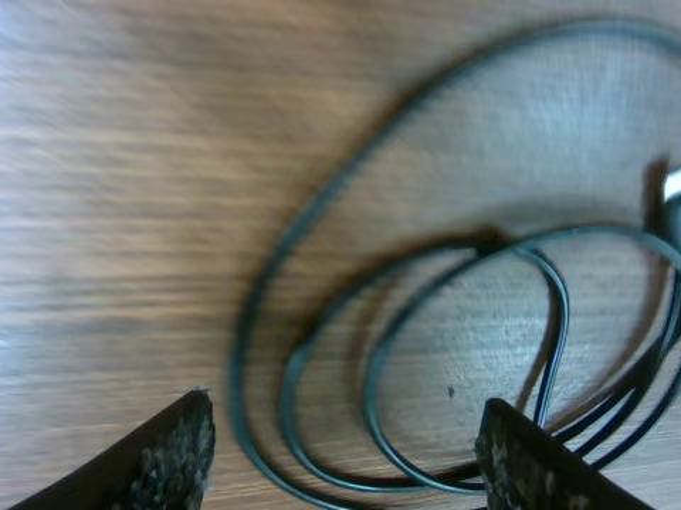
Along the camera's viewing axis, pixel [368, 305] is 12cm out.
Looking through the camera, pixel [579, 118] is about 11cm away.
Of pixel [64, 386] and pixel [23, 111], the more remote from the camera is pixel [64, 386].
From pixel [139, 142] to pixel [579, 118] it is 10cm.
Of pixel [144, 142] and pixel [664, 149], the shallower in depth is pixel [144, 142].
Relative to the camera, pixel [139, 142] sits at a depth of 9cm.
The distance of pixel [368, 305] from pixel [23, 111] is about 8cm.
